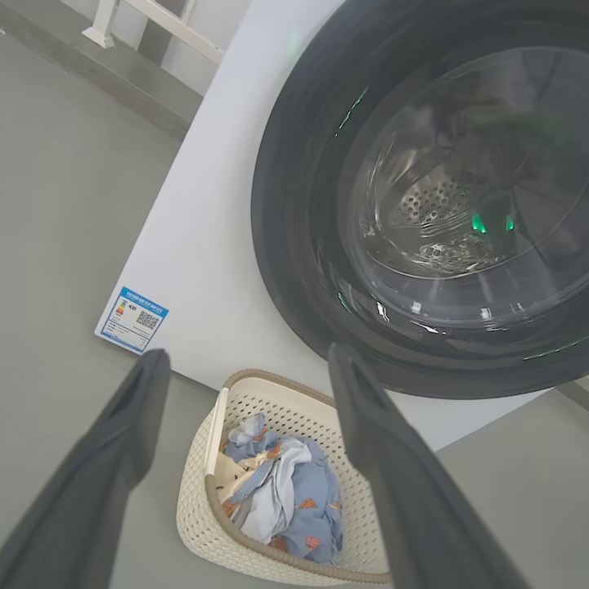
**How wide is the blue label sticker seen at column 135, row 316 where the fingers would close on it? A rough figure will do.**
6 cm

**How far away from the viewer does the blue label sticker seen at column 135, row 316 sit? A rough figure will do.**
54 cm

